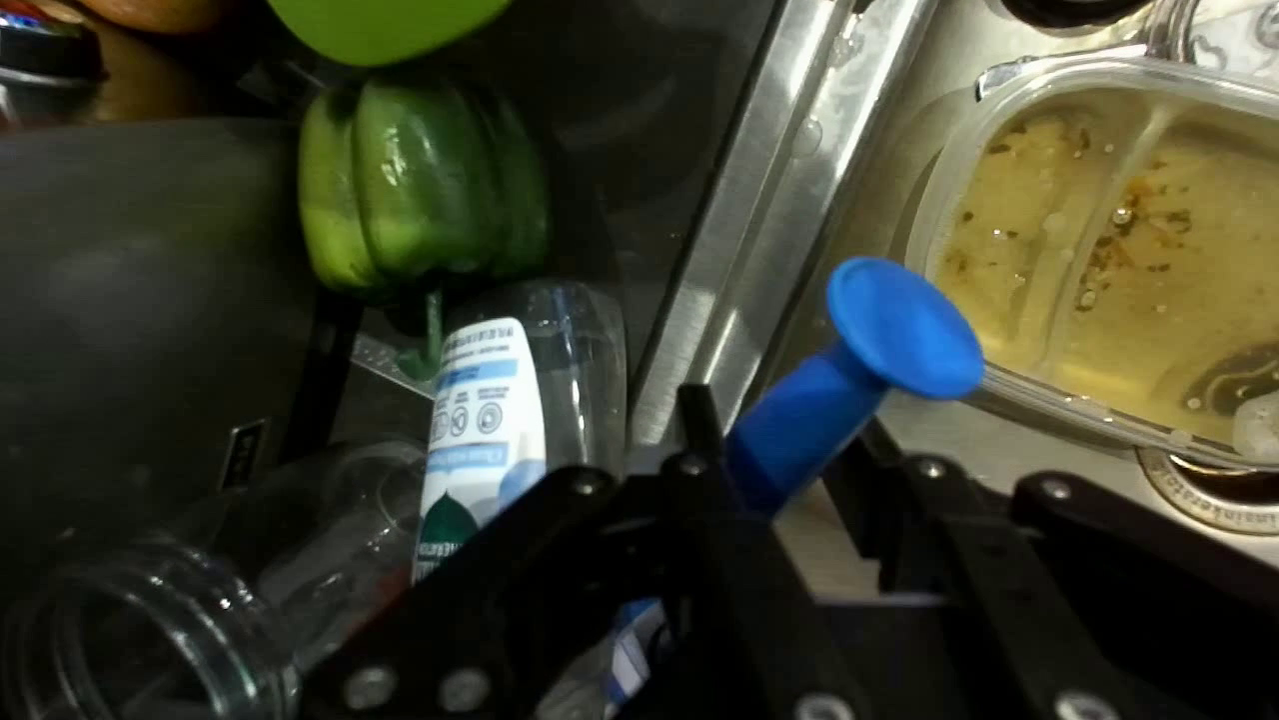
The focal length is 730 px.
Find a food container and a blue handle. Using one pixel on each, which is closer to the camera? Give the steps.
Food container: pixel (1094, 231), depth ≈ 32.5 cm
Blue handle: pixel (907, 348), depth ≈ 13.8 cm
Depths: 13.8 < 32.5
Closer: blue handle
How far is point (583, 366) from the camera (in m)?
0.260
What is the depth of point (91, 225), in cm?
19.9
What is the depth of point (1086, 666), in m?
0.074
